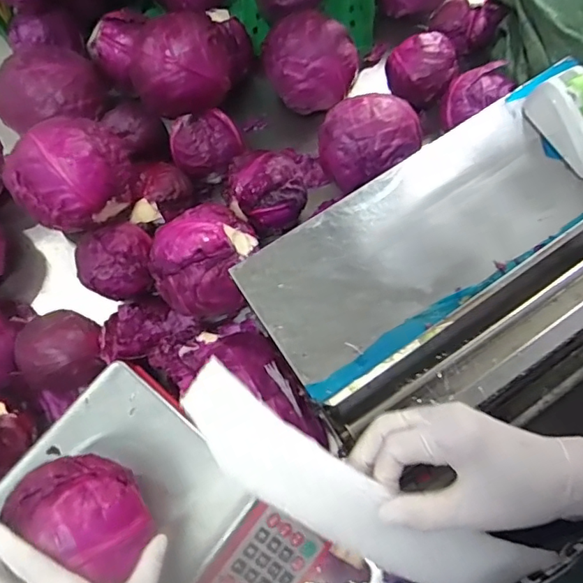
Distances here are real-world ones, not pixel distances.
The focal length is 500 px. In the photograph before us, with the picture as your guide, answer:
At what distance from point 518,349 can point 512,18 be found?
510 millimetres

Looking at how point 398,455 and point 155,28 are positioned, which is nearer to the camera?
point 398,455

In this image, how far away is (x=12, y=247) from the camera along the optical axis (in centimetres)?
77.1

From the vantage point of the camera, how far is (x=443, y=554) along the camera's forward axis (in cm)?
32.1

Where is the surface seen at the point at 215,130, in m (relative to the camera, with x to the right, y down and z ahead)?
(-0.104, -0.225, 0.700)

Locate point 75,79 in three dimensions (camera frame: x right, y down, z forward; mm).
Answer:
(-296, -293, 700)

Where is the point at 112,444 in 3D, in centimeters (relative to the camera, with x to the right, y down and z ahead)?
(-18.7, 16.0, 54.8)

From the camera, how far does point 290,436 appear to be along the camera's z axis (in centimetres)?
32.3

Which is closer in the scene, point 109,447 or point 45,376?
point 109,447

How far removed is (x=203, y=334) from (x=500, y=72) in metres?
0.528

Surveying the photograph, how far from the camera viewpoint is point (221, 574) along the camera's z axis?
522 millimetres

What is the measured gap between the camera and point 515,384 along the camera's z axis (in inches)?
18.57

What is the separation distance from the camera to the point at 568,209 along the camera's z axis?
1.718 feet

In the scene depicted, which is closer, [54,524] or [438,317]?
[54,524]

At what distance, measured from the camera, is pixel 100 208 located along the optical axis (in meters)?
0.603

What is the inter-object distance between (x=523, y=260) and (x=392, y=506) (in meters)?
0.322

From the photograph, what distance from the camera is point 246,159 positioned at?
67.0 cm

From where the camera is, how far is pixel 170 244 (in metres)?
0.599

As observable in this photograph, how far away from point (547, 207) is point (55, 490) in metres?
0.537

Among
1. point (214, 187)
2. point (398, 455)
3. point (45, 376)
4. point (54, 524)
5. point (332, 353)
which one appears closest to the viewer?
point (398, 455)

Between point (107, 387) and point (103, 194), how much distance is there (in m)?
0.222

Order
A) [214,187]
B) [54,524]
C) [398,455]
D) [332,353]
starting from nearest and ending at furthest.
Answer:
1. [398,455]
2. [54,524]
3. [332,353]
4. [214,187]

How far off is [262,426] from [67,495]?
20.1 centimetres
